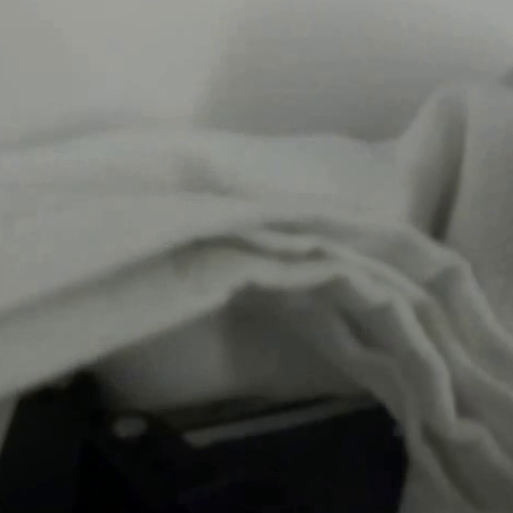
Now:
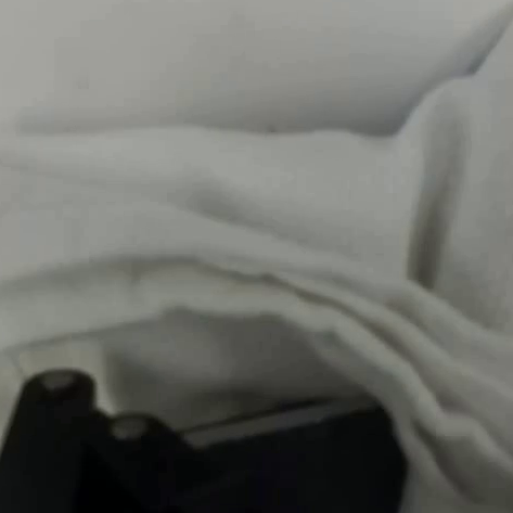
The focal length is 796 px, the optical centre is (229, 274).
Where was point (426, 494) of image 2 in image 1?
moved
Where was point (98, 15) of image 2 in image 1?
out of view
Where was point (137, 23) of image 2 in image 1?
out of view
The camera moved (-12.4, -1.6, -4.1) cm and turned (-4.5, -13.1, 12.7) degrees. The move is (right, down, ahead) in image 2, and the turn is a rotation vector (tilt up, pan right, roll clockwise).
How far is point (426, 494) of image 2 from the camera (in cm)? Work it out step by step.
Match in image 1: it moved, so can't triangulate
Depth ≈ 13.8 cm
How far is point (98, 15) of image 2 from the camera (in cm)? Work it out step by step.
Match in image 1: out of view, so can't triangulate
Depth ≈ 14.3 cm
